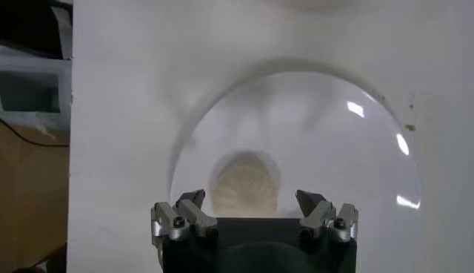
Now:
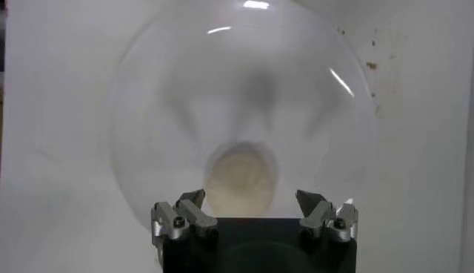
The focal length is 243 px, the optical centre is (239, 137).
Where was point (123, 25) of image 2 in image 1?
[180, 104]
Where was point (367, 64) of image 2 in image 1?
[406, 126]
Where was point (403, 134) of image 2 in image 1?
[443, 192]
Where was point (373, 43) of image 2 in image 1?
[411, 106]
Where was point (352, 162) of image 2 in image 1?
[396, 222]
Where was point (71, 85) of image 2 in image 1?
[133, 164]
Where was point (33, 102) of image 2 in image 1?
[98, 181]
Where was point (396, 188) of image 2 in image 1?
[439, 244]
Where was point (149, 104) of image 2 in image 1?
[207, 179]
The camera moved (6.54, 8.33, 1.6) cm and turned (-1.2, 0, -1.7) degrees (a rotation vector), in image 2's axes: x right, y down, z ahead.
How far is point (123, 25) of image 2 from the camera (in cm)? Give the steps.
Match in image 1: (180, 104)
Lens distortion: small
Without the rotation = (180, 104) rotated by (1.2, 0, 1.7) degrees = (181, 97)
Disparity in y = 97 - 25 = 72 px
Pixels from centre = 97 - 137 = -40 px
Depth = (focal length × move down - pixels from centre × move ahead) / disparity = (243 × 8.33 - (-40) × 1.6) / 72 = (2024.19 - (-64)) / 72 = 2088.19 / 72 = 29.0 cm
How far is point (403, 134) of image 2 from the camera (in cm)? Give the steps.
Match in image 1: (443, 192)
Lens distortion: small
Without the rotation = (443, 192) rotated by (1.2, 0, 1.7) degrees = (440, 193)
Disparity in y = 193 - 134 = 59 px
Pixels from centre = 193 - 137 = 56 px
Depth = (focal length × move down - pixels from centre × move ahead) / disparity = (243 × 8.33 - 56 × 1.6) / 59 = (2024.19 - 89.6) / 59 = 1934.59 / 59 = 32.8 cm
